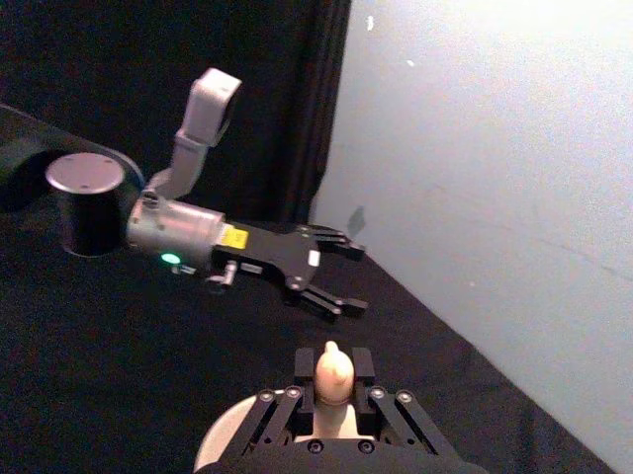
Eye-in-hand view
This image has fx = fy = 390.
Seen from the camera, the spot at pixel (564, 449) lies at a depth of 0.38m.
From the viewpoint of this photo, the spot at pixel (48, 437) is 0.29m away.
Measured from the camera, the spot at pixel (622, 326) is 0.38m away.
